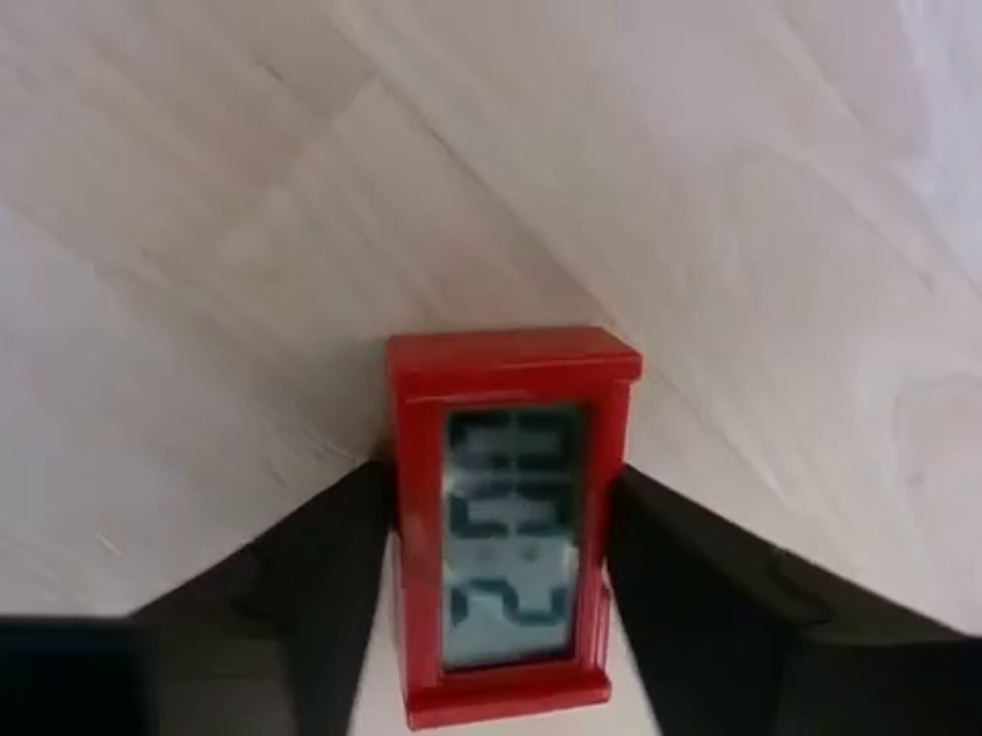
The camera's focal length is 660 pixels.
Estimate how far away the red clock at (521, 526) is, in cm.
9.7
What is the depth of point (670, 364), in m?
0.105
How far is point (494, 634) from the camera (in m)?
0.102
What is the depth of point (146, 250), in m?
0.089
